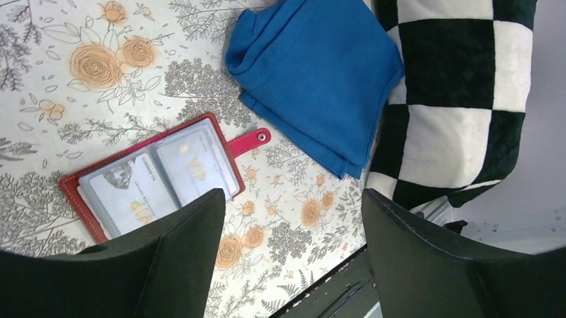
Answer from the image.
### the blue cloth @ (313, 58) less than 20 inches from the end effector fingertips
Yes.

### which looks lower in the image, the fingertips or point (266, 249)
Point (266, 249).

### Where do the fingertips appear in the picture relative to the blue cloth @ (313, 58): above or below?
Below.

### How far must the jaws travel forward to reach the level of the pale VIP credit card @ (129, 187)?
7.0 centimetres.

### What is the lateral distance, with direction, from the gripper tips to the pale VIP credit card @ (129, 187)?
Left: 15.3 centimetres.

